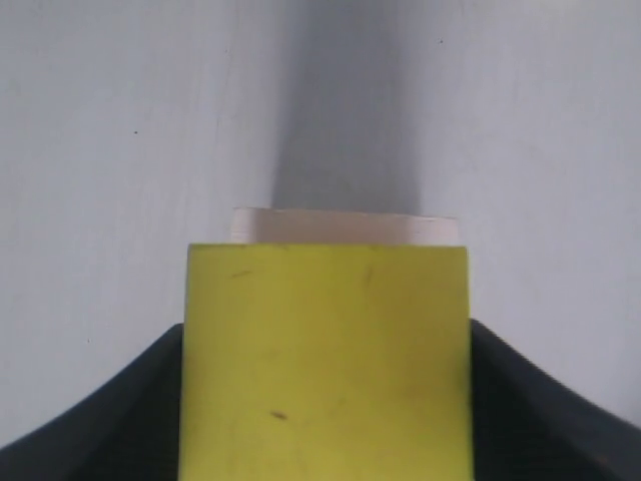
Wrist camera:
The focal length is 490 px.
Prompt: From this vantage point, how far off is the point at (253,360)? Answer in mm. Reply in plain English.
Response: The depth of the point at (253,360) is 98 mm.

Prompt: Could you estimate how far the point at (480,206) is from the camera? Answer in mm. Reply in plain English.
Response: From the lens, the point at (480,206) is about 255 mm away.

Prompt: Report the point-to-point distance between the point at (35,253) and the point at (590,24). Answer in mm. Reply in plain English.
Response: The distance separating the point at (35,253) and the point at (590,24) is roughly 317 mm.

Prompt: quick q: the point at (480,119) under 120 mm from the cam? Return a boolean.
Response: false

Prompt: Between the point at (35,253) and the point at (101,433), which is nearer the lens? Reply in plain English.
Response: Between the point at (101,433) and the point at (35,253), the lens is nearest to the point at (101,433).

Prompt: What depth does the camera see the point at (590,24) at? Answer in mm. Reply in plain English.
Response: The z-distance from the camera to the point at (590,24) is 262 mm.

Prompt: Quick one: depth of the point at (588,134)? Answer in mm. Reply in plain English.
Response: Judging by eye, the point at (588,134) is 256 mm from the camera.

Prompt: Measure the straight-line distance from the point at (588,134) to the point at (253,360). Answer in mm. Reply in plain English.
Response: The 3D distance between the point at (588,134) and the point at (253,360) comes to 230 mm.

